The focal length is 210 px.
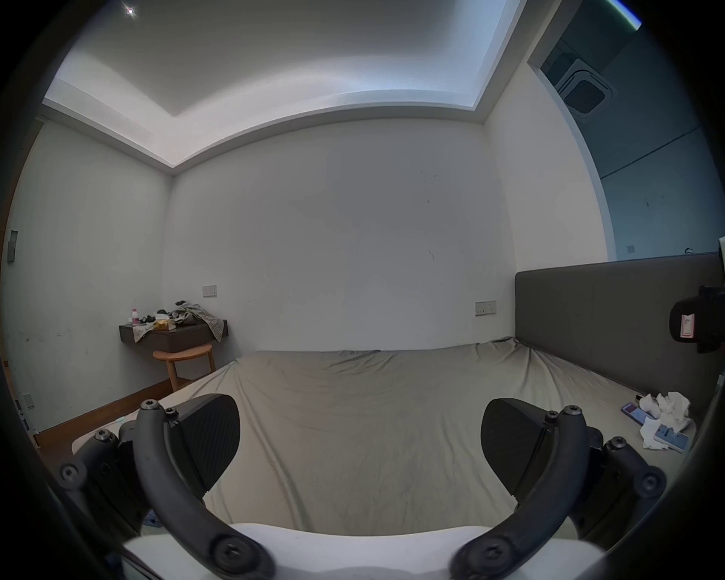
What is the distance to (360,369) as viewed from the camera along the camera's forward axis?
45.46 inches

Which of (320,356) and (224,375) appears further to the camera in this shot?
(320,356)

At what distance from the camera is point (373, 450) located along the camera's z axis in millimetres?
496

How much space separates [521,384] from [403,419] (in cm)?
55.5

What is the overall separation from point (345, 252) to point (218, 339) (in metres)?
1.186

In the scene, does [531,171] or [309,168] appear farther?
[309,168]

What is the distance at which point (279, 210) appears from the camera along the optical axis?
1514mm

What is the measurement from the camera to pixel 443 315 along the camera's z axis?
1.432 meters

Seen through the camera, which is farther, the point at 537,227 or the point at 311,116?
the point at 311,116

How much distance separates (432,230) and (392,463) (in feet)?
4.553

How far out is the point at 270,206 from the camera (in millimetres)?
1519

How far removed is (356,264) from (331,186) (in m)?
0.629

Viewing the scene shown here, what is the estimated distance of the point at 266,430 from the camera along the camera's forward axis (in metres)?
0.572

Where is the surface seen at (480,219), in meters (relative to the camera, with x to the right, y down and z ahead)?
(0.877, -0.534, 1.397)

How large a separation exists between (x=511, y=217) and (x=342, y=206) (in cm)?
130.8

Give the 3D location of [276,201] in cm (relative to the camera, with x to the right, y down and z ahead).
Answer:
(-68.0, -71.3, 151.5)

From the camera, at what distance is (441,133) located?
4.624 feet

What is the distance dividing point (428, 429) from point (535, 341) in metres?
1.046

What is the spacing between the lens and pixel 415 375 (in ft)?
3.318

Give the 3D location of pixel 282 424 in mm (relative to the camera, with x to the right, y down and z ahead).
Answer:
(-278, 462, 621)

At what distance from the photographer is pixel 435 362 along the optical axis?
1.147 metres
